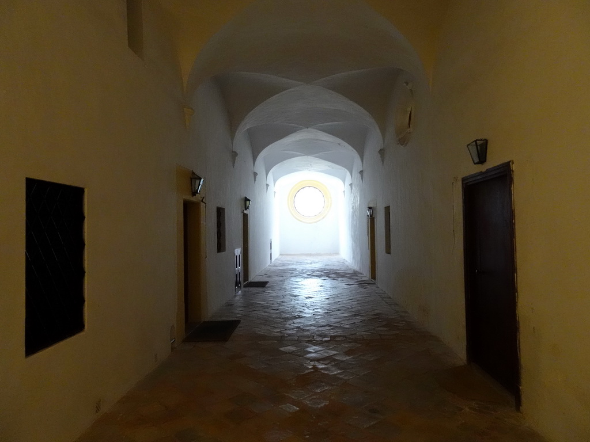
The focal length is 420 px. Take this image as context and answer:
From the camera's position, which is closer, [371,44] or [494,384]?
[494,384]

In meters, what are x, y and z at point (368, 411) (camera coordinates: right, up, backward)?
(0.58, -1.52, -3.36)

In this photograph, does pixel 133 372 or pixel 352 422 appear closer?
pixel 352 422

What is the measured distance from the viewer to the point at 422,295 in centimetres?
629

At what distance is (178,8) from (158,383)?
4273mm

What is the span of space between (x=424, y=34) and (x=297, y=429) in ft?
15.8

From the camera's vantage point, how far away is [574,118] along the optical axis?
8.33 ft

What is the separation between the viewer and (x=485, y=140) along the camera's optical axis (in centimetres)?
378

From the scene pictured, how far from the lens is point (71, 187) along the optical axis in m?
3.01

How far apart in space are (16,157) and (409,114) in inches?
229

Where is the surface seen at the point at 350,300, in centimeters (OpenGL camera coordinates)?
(113, -161, -857)

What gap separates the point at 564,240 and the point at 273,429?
7.77ft

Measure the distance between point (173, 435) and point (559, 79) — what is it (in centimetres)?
354

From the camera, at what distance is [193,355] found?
489 cm

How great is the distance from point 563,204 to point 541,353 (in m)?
1.09

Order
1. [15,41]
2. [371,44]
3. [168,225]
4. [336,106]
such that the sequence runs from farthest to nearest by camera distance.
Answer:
1. [336,106]
2. [371,44]
3. [168,225]
4. [15,41]

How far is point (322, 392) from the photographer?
3.76m

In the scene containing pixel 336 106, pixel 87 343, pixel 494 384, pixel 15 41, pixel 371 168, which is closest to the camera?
pixel 15 41

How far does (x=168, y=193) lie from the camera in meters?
5.11

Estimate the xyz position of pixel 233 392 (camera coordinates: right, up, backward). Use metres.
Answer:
(-0.55, -1.54, -3.79)

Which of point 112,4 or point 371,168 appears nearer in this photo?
point 112,4

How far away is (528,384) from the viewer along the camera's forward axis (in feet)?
10.4

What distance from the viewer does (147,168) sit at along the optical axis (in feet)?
14.5
